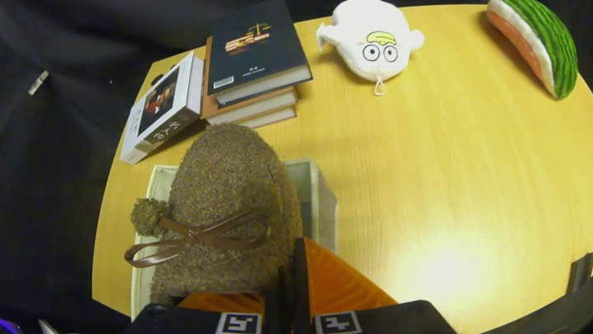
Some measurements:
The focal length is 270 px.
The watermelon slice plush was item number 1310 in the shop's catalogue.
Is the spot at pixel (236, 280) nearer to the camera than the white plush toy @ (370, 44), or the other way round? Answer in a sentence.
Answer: The spot at pixel (236, 280) is closer.
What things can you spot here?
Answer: I can see a fuzzy brown item with a bow, a pale bin, some books, a white plush with a cartoon face, a watermelon slice plush and a table.
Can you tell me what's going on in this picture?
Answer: A gripper with orange fingers is at a fuzzy brown item with a ribbon bow, over a pale bin on a wooden table with books and plush toys around it.
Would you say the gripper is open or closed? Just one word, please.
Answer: Closed
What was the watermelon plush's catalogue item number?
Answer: Its catalogue item number was 1310.
